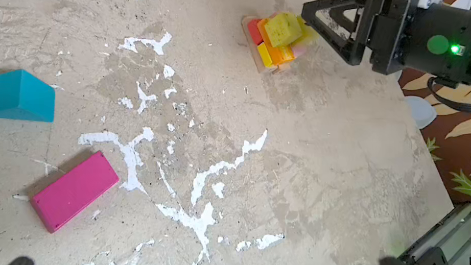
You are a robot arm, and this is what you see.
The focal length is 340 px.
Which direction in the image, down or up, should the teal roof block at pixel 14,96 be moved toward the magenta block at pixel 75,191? down
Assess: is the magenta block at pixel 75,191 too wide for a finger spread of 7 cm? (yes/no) no
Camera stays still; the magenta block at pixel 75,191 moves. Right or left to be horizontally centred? right
